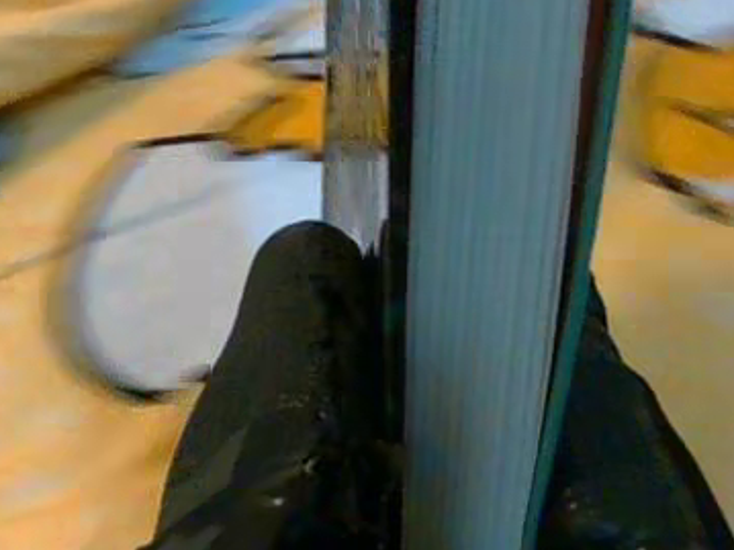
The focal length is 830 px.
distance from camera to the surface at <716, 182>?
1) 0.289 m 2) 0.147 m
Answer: 1)
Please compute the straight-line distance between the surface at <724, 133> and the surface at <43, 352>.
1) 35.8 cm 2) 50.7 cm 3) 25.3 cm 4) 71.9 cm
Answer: 3)
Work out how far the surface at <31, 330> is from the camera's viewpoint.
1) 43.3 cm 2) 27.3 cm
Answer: 2)
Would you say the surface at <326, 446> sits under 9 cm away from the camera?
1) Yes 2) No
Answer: 1)
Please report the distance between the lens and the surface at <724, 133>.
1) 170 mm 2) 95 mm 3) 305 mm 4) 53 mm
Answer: 3)
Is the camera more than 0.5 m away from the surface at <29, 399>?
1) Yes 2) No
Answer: 2)
